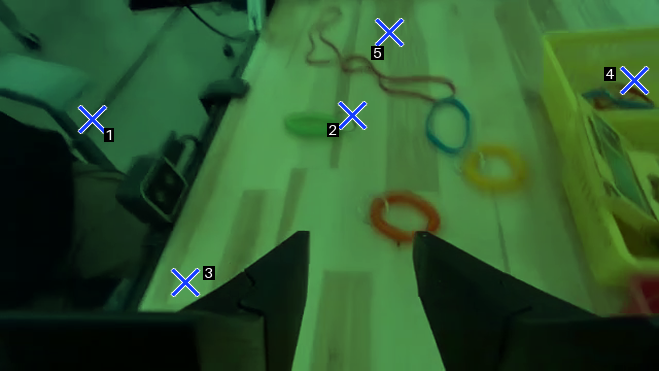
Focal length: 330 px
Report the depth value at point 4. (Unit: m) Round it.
0.31 meters.
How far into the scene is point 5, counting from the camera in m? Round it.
0.44 meters.
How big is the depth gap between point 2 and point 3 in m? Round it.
0.09 meters.
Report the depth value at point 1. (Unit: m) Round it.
1.92 meters.
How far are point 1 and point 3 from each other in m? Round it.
2.13 meters.
